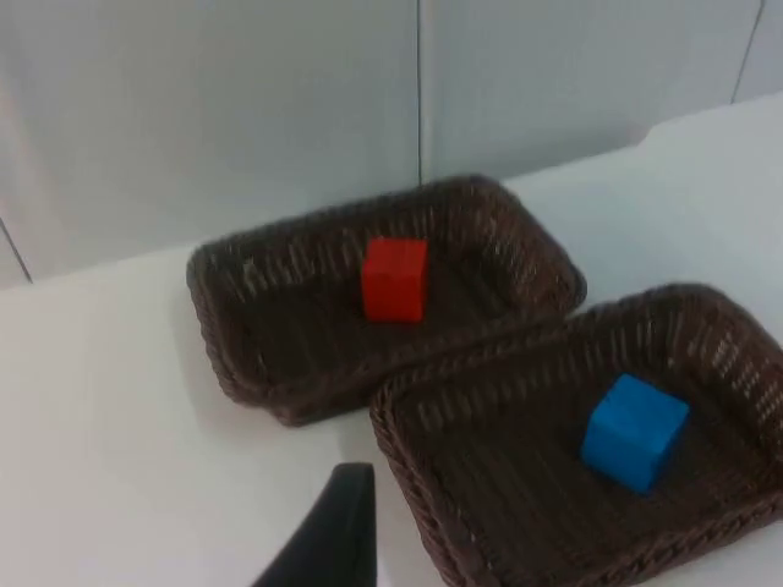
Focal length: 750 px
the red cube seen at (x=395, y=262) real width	0.050 meters
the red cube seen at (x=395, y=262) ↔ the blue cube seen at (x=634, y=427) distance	0.221 meters
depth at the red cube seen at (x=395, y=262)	0.600 meters
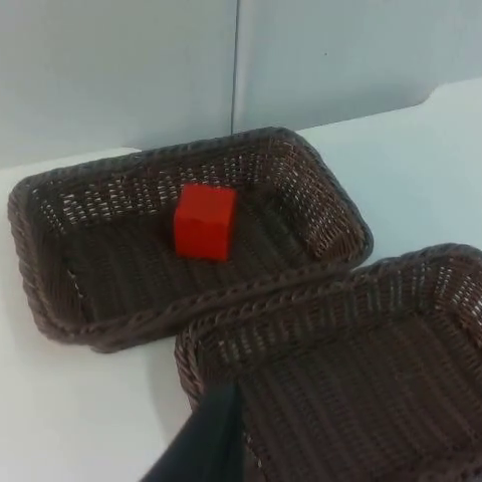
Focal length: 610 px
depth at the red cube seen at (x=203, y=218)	0.534 meters
